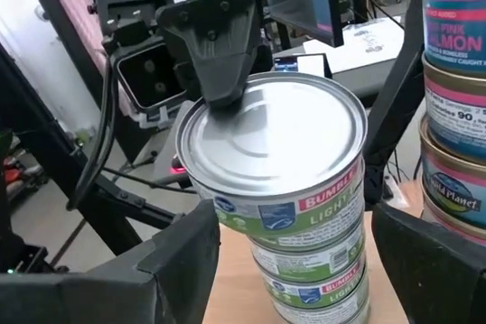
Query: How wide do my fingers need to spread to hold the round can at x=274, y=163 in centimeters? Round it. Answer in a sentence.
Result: The estimated width of the round can at x=274, y=163 is 8 cm.
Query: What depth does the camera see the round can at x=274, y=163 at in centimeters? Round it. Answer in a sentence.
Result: The round can at x=274, y=163 has a depth from the camera of 12 cm.
